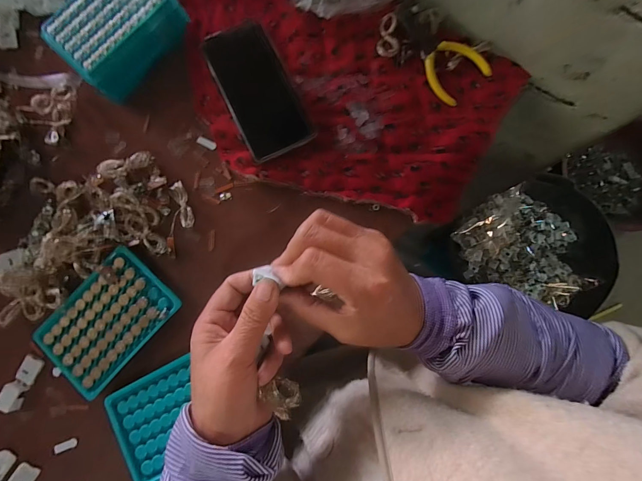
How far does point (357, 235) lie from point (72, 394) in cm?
34.3

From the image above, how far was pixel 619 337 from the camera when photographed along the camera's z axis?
0.280m

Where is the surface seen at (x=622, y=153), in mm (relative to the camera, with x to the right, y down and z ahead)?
(1016, -292, 1078)

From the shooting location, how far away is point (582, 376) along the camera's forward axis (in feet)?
0.834

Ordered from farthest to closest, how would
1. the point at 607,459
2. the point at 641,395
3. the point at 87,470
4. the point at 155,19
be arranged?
1. the point at 155,19
2. the point at 87,470
3. the point at 641,395
4. the point at 607,459

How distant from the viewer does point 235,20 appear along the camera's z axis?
1.247 feet

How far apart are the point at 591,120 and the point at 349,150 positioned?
0.902ft

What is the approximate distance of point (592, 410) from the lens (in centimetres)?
20.1

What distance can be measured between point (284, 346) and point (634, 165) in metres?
1.394

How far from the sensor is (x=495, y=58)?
360 millimetres

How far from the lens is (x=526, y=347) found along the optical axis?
10.03 inches

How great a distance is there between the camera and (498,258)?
0.850 meters

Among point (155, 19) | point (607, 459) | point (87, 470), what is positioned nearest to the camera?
point (607, 459)

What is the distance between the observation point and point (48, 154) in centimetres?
35.8

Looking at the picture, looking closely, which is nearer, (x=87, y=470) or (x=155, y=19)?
(x=87, y=470)

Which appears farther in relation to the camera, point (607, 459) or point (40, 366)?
point (40, 366)

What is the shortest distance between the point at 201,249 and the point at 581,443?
34.2cm

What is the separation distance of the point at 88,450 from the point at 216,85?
0.415 meters

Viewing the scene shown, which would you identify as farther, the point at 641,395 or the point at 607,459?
the point at 641,395

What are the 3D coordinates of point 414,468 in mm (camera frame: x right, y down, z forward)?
(61, 148, 200)

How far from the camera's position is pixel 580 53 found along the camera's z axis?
31.0 cm

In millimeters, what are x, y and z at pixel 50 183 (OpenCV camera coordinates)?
(-315, -66, 351)

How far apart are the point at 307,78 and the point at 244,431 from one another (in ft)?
1.156
